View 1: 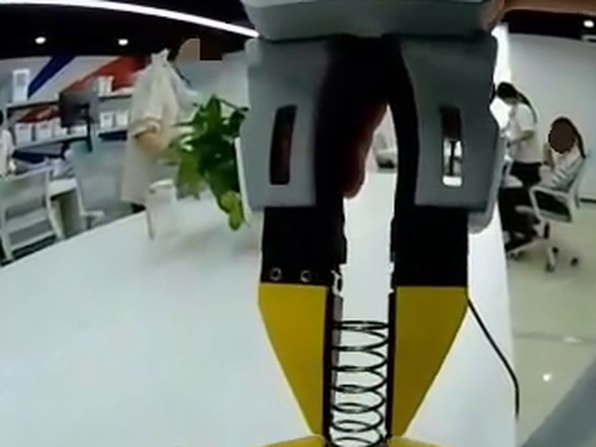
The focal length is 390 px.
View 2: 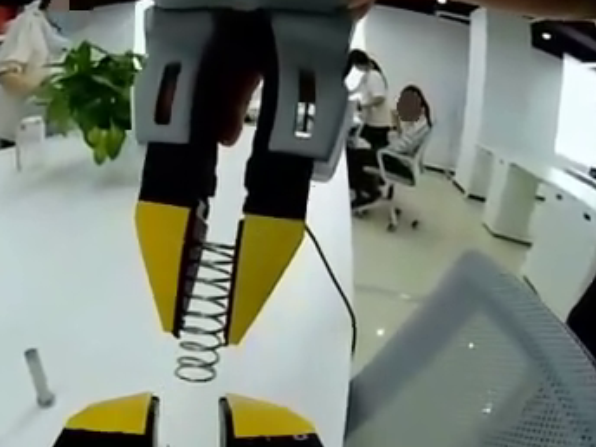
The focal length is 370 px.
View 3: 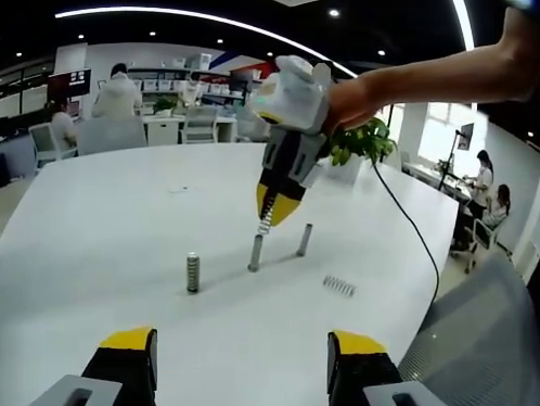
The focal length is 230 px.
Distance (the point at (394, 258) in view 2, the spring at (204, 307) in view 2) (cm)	257.4
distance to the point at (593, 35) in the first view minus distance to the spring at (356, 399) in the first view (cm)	374.4
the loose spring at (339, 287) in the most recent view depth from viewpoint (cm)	33.0
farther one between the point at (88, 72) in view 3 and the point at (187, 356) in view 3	point at (88, 72) in view 3
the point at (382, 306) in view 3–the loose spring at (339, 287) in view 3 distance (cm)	7.8
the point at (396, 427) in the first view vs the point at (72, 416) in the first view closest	point at (396, 427) in the first view
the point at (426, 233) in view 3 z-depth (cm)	61.4
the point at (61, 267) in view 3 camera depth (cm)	23.2
